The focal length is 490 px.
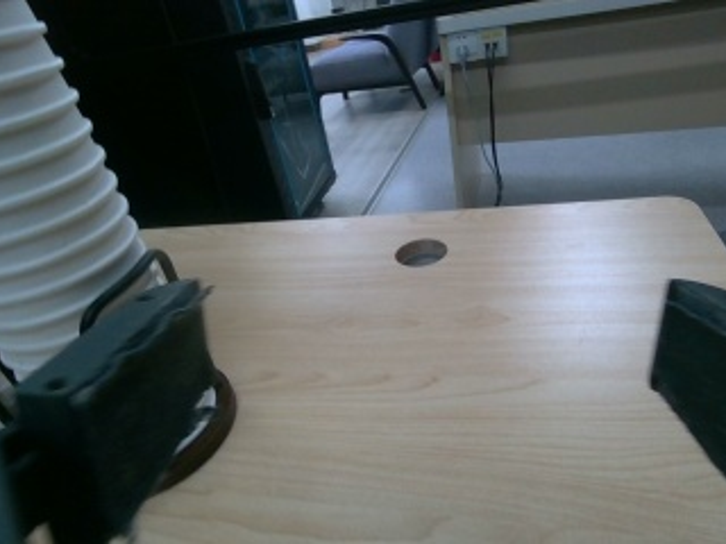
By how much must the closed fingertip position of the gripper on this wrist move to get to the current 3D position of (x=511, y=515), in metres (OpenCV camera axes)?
(0.058, 0.113, 0.125)

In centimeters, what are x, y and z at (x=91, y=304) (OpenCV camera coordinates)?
(-12.6, 1.5, 23.7)

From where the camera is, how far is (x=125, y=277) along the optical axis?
247 millimetres

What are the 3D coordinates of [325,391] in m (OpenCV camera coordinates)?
(-0.025, 0.081, 0.336)

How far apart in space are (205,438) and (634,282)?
1.060 ft

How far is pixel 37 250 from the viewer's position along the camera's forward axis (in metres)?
0.221

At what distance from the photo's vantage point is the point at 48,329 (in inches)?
9.39

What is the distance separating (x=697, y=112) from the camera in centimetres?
136.9

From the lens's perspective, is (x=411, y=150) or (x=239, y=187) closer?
(x=239, y=187)

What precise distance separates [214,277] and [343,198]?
1.818 m

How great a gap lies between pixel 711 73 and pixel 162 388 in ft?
5.547

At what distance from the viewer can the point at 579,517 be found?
0.228m

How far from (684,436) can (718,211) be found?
1.728 metres

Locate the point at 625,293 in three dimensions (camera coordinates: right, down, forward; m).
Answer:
(0.196, 0.016, 0.357)

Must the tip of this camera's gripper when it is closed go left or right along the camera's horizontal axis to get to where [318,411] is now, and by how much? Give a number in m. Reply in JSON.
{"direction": "left", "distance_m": 0.043}

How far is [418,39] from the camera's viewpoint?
130.23 inches

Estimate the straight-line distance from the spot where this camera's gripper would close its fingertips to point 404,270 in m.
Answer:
0.334

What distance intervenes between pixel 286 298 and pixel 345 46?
10.533 feet

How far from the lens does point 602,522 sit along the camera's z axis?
0.224m

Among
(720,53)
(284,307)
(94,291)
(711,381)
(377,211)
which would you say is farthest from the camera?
(377,211)

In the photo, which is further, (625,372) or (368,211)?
(368,211)

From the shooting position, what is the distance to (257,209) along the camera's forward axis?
67.86 inches

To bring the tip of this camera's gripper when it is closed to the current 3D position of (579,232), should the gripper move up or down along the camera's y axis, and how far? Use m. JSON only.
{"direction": "up", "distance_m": 0.043}

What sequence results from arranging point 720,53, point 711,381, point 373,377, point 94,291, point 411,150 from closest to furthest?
point 711,381 → point 94,291 → point 373,377 → point 720,53 → point 411,150

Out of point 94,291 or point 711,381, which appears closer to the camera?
point 711,381

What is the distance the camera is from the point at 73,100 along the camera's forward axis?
23.1 cm

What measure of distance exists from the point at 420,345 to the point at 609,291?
0.149 m
